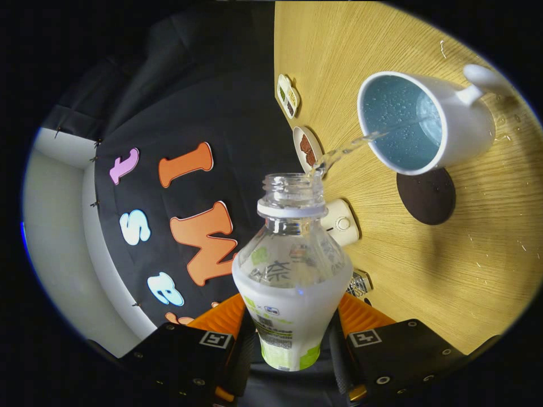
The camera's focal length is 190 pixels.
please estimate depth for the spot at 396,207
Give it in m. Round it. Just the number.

0.23

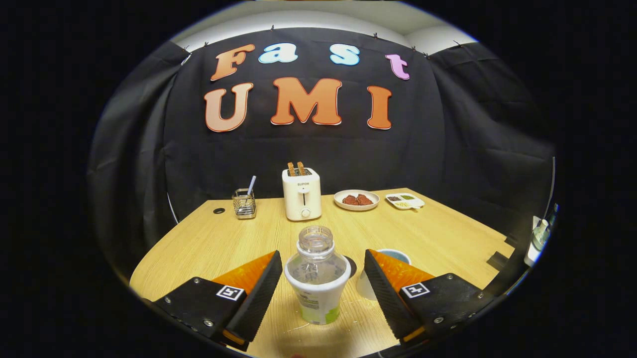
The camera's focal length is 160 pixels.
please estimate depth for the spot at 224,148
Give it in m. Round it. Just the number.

0.66

